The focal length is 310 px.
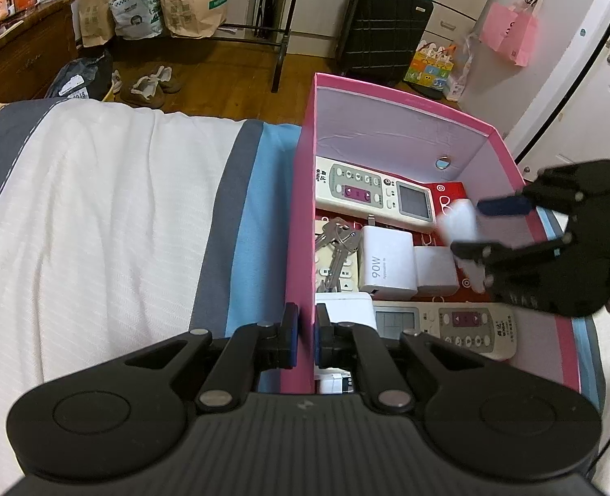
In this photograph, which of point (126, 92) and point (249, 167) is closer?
point (249, 167)

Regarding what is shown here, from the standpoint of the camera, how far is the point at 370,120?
0.913 ft

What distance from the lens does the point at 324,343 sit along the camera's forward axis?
103mm

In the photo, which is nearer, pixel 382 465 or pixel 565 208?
pixel 382 465

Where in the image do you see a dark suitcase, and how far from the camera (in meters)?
[385, 31], 1.051 meters

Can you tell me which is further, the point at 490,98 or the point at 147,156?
the point at 490,98

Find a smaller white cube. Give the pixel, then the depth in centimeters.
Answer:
(436, 270), 24.7 centimeters

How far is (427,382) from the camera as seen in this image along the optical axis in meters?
0.065

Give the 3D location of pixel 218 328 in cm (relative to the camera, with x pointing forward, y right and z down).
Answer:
(21.9, -6.5, 6.0)

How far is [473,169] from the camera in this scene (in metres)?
0.307

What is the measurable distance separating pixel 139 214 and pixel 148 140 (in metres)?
0.109

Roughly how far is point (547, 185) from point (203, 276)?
1.003ft

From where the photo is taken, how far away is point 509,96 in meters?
1.058

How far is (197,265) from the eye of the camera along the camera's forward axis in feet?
0.786

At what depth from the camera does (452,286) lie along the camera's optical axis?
24.1 centimetres

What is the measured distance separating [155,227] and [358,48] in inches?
50.63

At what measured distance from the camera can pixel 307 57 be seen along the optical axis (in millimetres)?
1328

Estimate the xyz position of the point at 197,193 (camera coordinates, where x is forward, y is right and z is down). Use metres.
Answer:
(0.276, -0.102, -0.051)

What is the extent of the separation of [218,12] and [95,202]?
1.142 m

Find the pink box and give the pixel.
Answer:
[301, 215]
